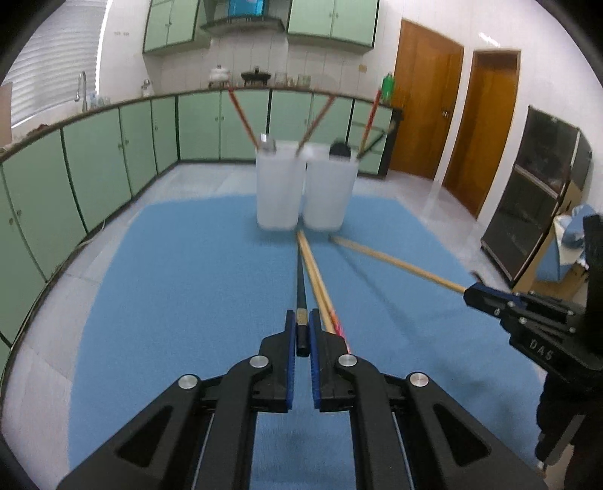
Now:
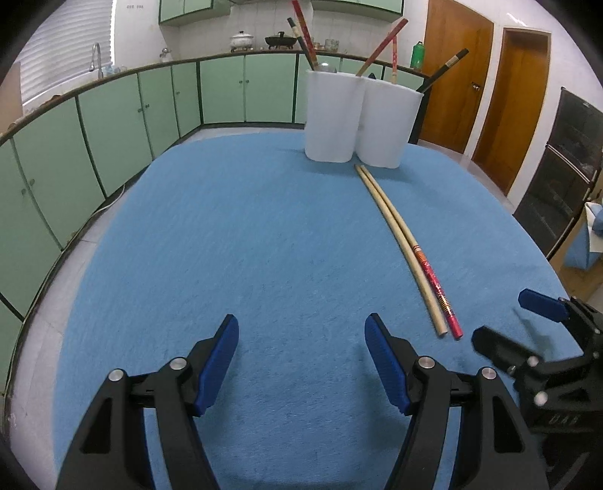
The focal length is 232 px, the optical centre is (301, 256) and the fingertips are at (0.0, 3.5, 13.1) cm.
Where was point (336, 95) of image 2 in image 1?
[279, 176]
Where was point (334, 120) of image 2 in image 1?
[279, 195]
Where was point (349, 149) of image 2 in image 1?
[295, 215]
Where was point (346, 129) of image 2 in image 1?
[290, 201]
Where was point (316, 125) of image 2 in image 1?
[264, 199]
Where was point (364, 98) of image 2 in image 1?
[304, 174]
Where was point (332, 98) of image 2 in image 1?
[276, 178]
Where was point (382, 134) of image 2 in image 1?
[323, 201]
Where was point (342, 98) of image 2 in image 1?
[284, 176]
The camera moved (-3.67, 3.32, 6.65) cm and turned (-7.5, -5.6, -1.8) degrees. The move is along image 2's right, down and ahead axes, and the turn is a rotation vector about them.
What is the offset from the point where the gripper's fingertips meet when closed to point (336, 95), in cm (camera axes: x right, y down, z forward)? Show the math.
Same point in image 1: (279, 176)
Lens distortion: too large to triangulate
Depth by eye ≈ 21.3 cm
Right of the camera ≈ 4.0 cm
Down from the camera ≈ -18.1 cm
From the fingertips = (right, down, depth) - fingertips = (4.0, -18.1, 21.3) - (0.0, 3.5, 13.1) = (4.0, -21.6, 8.2) cm
If I closed now, would that point be between the fingertips? no
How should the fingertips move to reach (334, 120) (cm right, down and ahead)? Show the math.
Same point in image 1: (279, 195)
Lens distortion: too large to triangulate
Depth by eye ≈ 23.9 cm
Right of the camera ≈ 4.0 cm
Down from the camera ≈ -16.1 cm
From the fingertips = (right, down, depth) - fingertips = (4.0, -16.1, 23.9) - (0.0, 3.5, 13.1) = (4.0, -19.6, 10.8) cm
If I closed now, would that point be between the fingertips? no
